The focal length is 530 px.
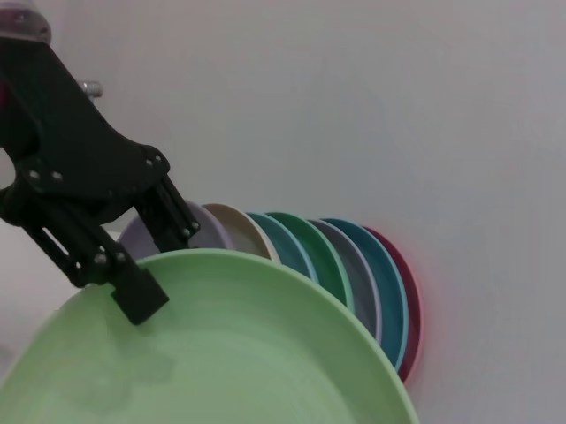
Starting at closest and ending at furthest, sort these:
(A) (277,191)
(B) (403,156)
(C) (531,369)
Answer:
(C) (531,369) < (B) (403,156) < (A) (277,191)

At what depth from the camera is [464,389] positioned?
0.46m

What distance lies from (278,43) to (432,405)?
455mm

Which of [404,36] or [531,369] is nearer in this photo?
[531,369]

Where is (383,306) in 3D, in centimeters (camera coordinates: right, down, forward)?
(8.1, 8.0, 46.2)

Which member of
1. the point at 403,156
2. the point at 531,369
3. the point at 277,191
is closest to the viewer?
the point at 531,369

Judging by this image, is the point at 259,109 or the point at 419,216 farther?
the point at 259,109

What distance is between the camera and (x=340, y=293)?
41.0 centimetres

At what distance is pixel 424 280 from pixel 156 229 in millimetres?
289

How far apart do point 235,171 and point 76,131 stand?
0.47 m

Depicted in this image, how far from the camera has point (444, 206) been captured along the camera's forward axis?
1.618 ft

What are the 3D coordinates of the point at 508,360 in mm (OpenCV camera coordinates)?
(177, 119, 436)

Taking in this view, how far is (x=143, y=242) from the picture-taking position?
1.425 ft

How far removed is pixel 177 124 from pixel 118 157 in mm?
582

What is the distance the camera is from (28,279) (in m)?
0.63

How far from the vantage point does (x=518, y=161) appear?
444mm

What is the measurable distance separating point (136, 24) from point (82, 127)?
748mm

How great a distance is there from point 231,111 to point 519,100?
40.7 cm

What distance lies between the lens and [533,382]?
1.375 feet

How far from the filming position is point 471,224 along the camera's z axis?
471mm

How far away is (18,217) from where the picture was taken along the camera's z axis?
255 millimetres

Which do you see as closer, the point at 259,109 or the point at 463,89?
the point at 463,89

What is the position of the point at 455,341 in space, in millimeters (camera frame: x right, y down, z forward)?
(146, 112, 472)
